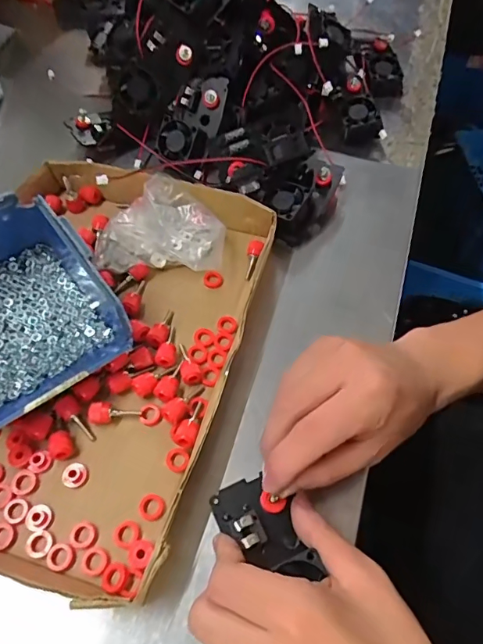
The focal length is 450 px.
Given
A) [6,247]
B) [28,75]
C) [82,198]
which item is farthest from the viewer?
[28,75]

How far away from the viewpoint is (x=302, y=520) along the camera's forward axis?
0.261 m

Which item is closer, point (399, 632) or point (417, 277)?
point (399, 632)

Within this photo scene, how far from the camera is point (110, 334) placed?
334mm

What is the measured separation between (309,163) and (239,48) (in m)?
0.133

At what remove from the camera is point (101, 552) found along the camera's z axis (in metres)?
0.275

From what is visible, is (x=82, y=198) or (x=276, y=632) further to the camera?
(x=82, y=198)

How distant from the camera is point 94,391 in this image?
32.5 centimetres

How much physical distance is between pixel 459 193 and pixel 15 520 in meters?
1.213

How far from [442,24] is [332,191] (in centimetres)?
43.9

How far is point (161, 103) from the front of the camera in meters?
0.442

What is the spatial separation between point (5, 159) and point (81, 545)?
45.5 centimetres

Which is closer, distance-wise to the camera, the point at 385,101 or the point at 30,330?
the point at 30,330

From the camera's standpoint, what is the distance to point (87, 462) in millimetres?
308

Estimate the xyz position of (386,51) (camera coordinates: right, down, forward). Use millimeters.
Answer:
(186, -346, 576)

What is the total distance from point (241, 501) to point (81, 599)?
10.1cm

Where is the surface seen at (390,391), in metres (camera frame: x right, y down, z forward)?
(0.080, 0.037, 0.242)

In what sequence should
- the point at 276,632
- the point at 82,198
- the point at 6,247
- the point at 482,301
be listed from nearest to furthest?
the point at 276,632
the point at 6,247
the point at 82,198
the point at 482,301

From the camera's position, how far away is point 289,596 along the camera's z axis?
0.668 ft

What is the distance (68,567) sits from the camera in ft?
0.885

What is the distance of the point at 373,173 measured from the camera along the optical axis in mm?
478

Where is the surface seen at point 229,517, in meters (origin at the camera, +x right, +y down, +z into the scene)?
(-0.007, 0.119, 0.274)

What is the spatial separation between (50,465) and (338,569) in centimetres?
19.4
